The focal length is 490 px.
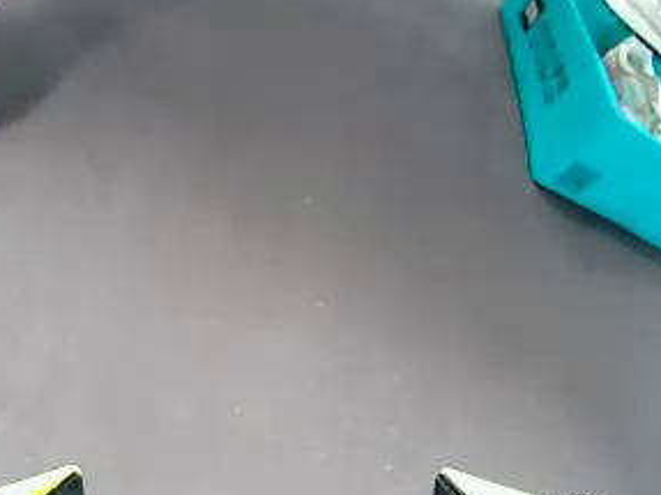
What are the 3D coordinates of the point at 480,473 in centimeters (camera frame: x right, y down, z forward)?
(12.7, 17.8, 35.1)

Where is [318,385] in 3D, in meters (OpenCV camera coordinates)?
(-0.007, 0.099, 0.340)

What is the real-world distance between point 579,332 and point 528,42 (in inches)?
15.00

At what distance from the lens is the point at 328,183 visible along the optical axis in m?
0.419

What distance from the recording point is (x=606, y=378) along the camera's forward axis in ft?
1.439

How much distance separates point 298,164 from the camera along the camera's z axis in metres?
0.418

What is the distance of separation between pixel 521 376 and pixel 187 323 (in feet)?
0.953

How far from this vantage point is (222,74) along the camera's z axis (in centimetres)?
43.8

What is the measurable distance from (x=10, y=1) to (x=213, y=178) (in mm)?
345

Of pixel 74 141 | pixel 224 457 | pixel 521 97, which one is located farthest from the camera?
pixel 521 97

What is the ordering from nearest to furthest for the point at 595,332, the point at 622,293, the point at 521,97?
the point at 595,332, the point at 622,293, the point at 521,97

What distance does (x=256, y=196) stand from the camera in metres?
0.390

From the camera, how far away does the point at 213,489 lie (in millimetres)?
285

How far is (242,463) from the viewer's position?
29.9 centimetres

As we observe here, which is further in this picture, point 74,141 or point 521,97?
point 521,97

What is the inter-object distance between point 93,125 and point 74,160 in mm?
39

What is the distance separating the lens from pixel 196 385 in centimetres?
31.2

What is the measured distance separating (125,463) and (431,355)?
0.809 feet

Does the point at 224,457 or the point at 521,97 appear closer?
the point at 224,457

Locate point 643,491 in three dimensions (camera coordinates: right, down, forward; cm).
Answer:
(35.6, 24.7, 40.1)

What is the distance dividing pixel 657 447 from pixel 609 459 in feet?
0.327

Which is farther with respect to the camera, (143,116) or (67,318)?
(143,116)

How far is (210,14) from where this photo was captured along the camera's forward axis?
475mm
